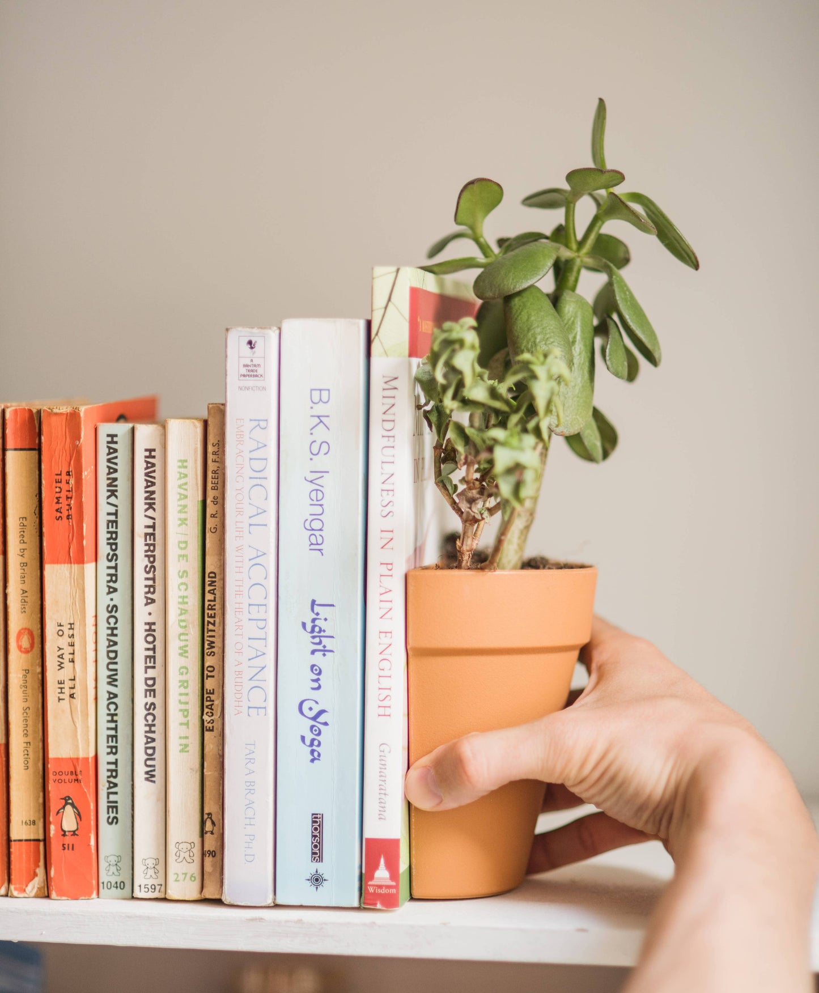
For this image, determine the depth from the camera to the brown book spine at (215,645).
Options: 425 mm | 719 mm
425 mm
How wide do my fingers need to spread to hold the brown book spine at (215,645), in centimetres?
0.6 cm
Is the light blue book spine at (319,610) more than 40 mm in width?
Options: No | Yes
No
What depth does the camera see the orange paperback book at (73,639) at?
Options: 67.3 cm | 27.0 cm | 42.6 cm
42.6 cm
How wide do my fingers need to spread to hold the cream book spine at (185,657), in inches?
0.5 in
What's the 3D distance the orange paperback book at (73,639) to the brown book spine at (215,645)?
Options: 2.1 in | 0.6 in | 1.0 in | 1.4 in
2.1 in
